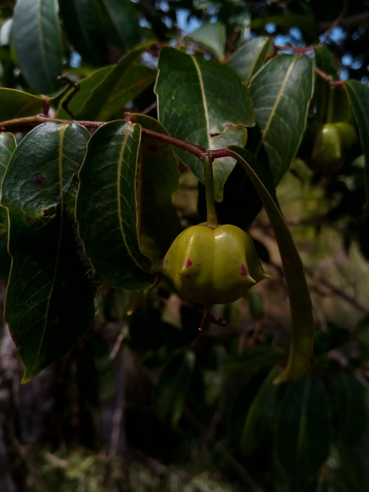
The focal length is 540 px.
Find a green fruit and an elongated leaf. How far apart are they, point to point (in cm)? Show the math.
Green fruit: pixel (212, 264), depth: about 14.4 cm
Elongated leaf: pixel (289, 269), depth: about 15.7 cm
Offset across the image: about 2.3 cm
Depth offset = 15.7 - 14.4 = 1.3 cm
Straight-line distance = sqrt(offset across the image^2 + depth offset^2) = sqrt(2.3^2 + 1.3^2) = 2.6 cm
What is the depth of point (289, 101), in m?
0.195
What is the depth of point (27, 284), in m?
0.151
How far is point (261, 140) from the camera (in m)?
0.189
